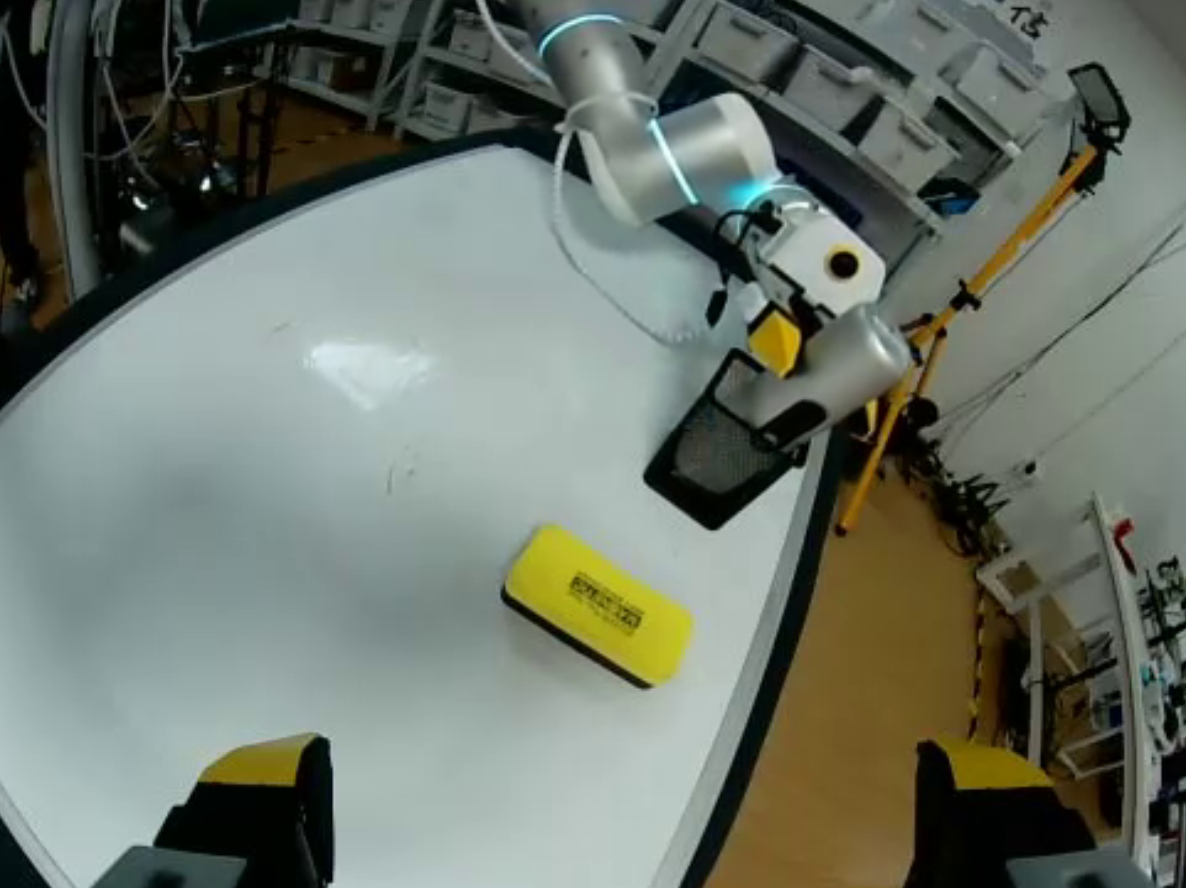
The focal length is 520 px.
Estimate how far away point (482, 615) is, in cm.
28.5
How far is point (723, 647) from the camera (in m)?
0.343
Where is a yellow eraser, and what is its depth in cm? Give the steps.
Position in the image: (565, 585)
Edge pixels: (521, 558), (678, 660)
Span in pixels = sqrt((678 - 521)**2 + (660 - 558)**2) = 187 px
Physical span ~ 11.1 cm
Depth = focal length * physical span / span in pixels = 520 * 11.1 / 187 = 30.9 cm
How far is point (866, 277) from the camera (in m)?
0.322
